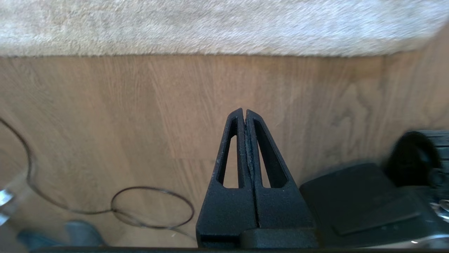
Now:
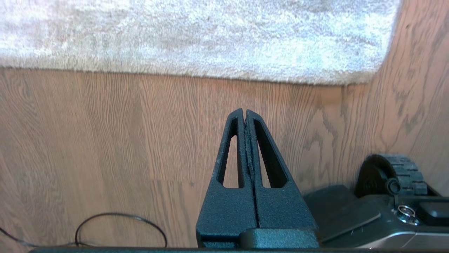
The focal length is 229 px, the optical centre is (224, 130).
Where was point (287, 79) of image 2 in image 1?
[315, 53]
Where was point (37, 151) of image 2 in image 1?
[62, 135]
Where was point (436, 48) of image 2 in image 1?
out of view
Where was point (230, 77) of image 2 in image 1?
[248, 53]
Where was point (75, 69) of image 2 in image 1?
[79, 54]
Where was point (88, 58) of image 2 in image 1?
[90, 42]
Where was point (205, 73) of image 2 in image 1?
[219, 51]
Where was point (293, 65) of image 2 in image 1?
[324, 36]
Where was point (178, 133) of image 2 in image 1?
[195, 114]
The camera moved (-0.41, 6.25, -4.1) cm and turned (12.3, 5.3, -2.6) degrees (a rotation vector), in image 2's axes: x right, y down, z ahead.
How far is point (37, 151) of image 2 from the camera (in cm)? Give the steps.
Same point in image 1: (62, 135)
Lens distortion: small
With the camera's turn undone = (62, 135) rotated by (-12.3, -5.3, 2.6) degrees = (22, 179)
Parallax in y = 179 - 151 = 28 px
Pixels from centre = 179 - 130 = 49 px
Depth = (focal length · move down - pixels from centre · move ahead) / parallax = (229 · 6.25 - 49 · (-4.1)) / 28 = (1431.25 - (-200.9)) / 28 = 1632.15 / 28 = 58.3 cm
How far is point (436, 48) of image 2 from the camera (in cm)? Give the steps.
Same point in image 1: out of view, so can't triangulate
Estimated depth ≈ 43.4 cm
